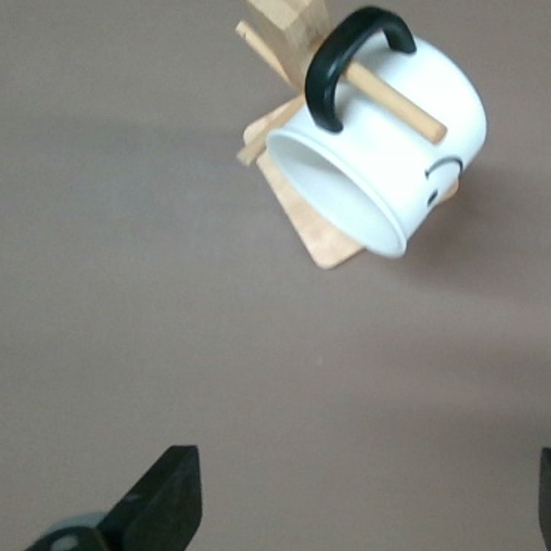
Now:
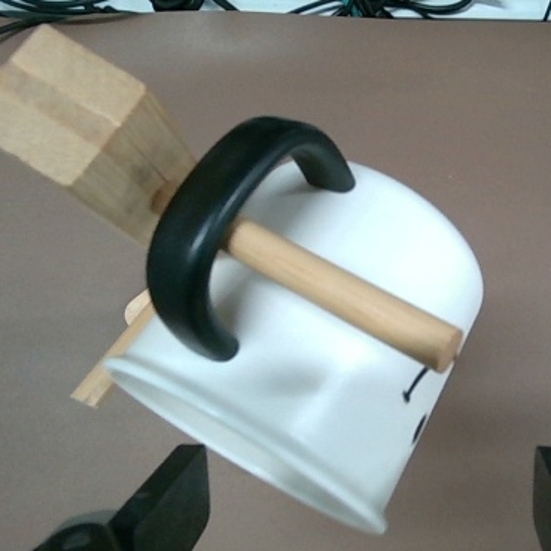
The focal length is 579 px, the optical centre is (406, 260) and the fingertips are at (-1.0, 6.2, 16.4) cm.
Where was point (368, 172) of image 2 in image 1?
[426, 44]
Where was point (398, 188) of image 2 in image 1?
[441, 55]
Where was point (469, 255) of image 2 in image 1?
[478, 105]
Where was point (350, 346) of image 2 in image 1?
[399, 137]
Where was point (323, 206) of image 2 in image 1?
[395, 60]
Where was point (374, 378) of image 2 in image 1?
[410, 159]
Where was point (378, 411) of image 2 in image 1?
[410, 177]
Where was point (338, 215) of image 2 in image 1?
[402, 66]
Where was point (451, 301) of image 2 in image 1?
[458, 135]
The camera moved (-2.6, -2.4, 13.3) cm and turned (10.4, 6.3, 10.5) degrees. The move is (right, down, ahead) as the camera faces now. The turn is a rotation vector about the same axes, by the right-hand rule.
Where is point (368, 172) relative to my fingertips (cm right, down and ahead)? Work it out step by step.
Match in image 1: (426, 44)
Lens distortion: small
With the camera's turn undone = (426, 44) rotated by (-10.4, -6.3, -10.5) degrees = (334, 162)
Parallax in x = 334 − 368 = -34 px
Pixels from centre = 334 − 406 = -72 px
Depth = (focal length × move right − pixels from centre × move ahead) ÷ parallax = (579 × (-2.6) − (-72) × 13.3) ÷ (-34) = (-1505.4 − (-957.6)) ÷ (-34) = -547.8 ÷ (-34) = 16.1 cm
Right of the camera = (x − centre x) × depth ÷ focal length = (368 − 406) × 16.1 ÷ 579 = -1.1 cm
Down from the camera = (y − centre y) × depth ÷ focal length = (172 − 260) × 16.1 ÷ 579 = -2.4 cm
Offset = (right, down, depth) − fingertips = (-1.1, -2.4, 16.1) − (-1.0, 6.2, 16.4) = (-0.1, -8.6, -0.3) cm
Would closing now pinch that exact spot? no
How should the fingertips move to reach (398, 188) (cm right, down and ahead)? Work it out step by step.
Match in image 1: (441, 55)
Lens distortion: small
With the camera's turn undone = (441, 55) rotated by (-10.4, -6.3, -10.5) degrees = (350, 169)
Parallax in x = 350 − 398 = -48 px
Pixels from centre = 350 − 406 = -56 px
Depth = (focal length × move right − pixels from centre × move ahead) ÷ parallax = (579 × (-2.6) − (-56) × 13.3) ÷ (-48) = (-1505.4 − (-744.8)) ÷ (-48) = -760.6 ÷ (-48) = 15.8 cm
Right of the camera = (x − centre x) × depth ÷ focal length = (398 − 406) × 15.8 ÷ 579 = -0.2 cm
Down from the camera = (y − centre y) × depth ÷ focal length = (188 − 260) × 15.8 ÷ 579 = -2.0 cm
Offset = (right, down, depth) − fingertips = (-0.2, -2.0, 15.8) − (-1.0, 6.2, 16.4) = (0.8, -8.2, -0.6) cm
Would closing now pinch that exact spot? no
